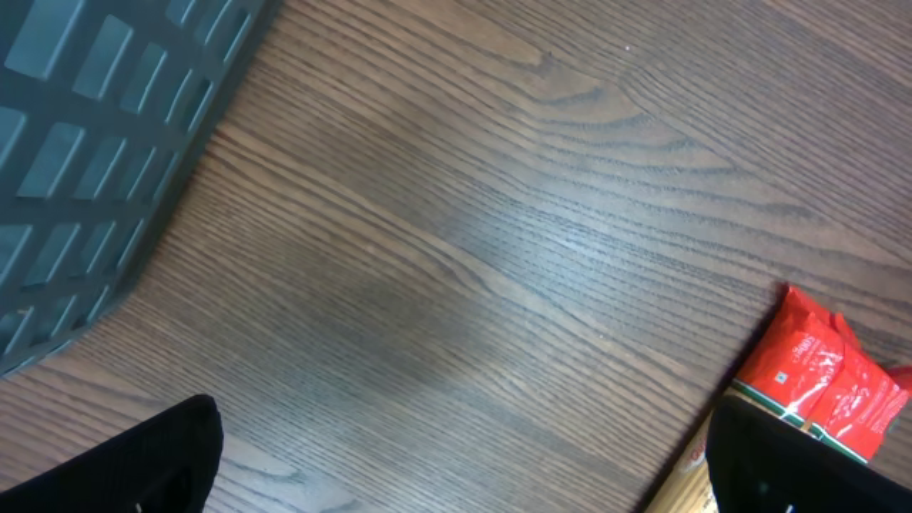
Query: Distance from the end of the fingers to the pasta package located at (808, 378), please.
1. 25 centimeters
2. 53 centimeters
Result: 1
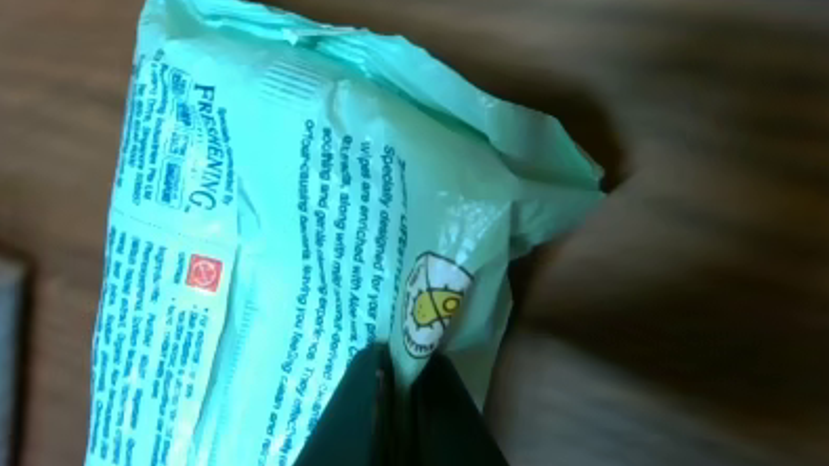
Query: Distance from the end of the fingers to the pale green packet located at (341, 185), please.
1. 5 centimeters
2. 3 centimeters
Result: 2
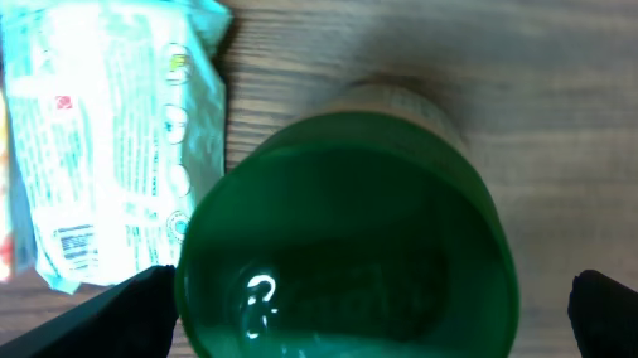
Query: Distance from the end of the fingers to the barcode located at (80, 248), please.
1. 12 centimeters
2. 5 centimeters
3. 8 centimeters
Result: 1
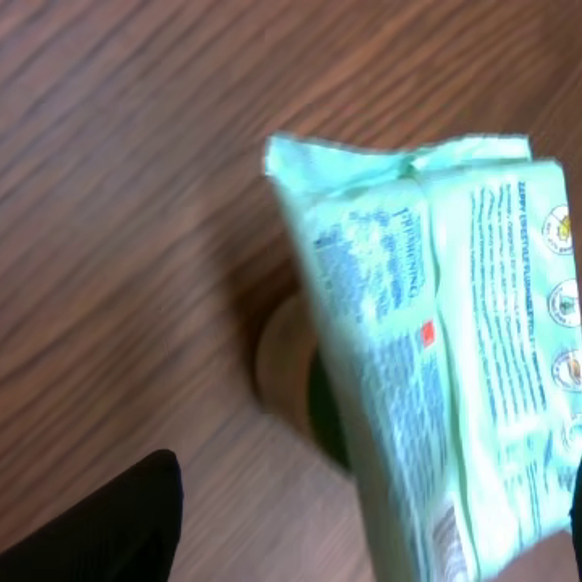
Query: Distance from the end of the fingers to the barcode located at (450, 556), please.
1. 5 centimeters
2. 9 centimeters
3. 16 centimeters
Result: 1
